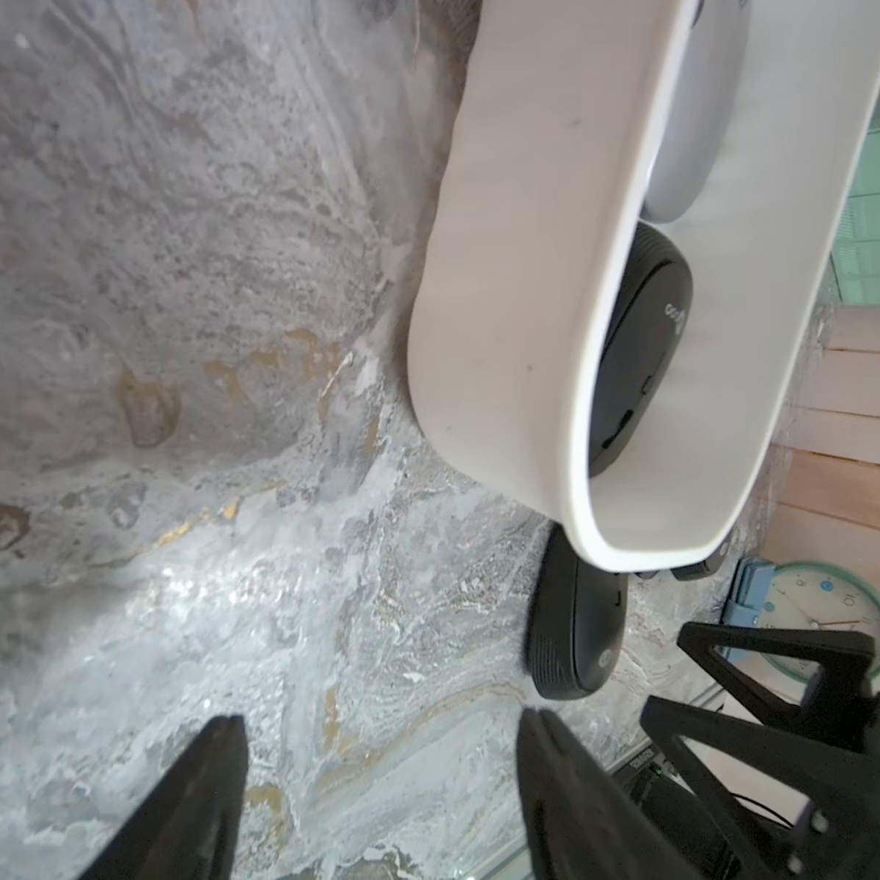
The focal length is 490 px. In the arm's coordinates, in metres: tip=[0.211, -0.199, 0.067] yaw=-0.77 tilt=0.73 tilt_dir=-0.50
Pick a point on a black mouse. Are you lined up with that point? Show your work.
Black mouse: pixel (577, 603)
Spot straight below the gripper: (252, 604)
Gap right in the picture: about 0.141 m
Gap up in the picture: about -0.049 m
Picture right, in the arm's axes = (cos(yaw), sin(yaw)) = (cos(-0.77), sin(-0.77)) = (0.718, -0.696)
Picture up, in the arm's axes = (-sin(yaw), cos(yaw)) = (0.696, 0.718)
Move = gap right * picture right + gap up * picture up = 0.141 * (0.718, -0.696) + (-0.049) * (0.696, 0.718) = (0.067, -0.133) m
Goal = tip + move = (0.211, -0.199) + (0.067, -0.133) = (0.278, -0.332) m
Distance to move = sqrt(0.067^2 + (-0.133)^2) = 0.149 m
Lined up (within 0.02 m)? 0.149 >= 0.02, so no
